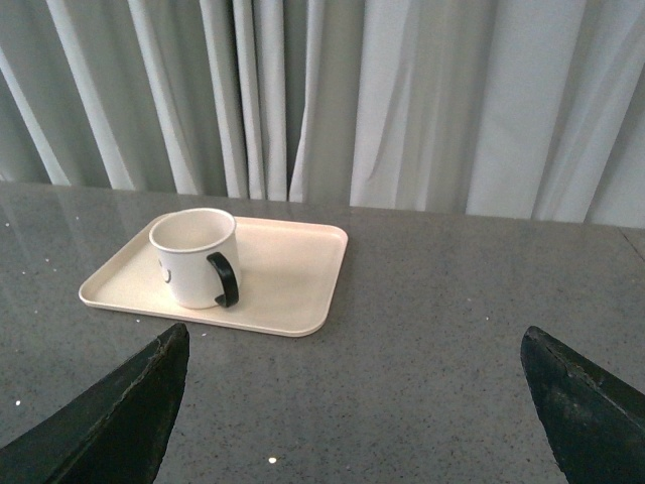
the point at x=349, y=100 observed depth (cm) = 60
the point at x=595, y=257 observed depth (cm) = 56
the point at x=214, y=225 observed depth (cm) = 48
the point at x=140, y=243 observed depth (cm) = 59
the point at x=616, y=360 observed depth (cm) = 40
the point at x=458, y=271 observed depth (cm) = 53
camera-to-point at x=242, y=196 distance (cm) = 72
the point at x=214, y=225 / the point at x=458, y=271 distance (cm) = 32
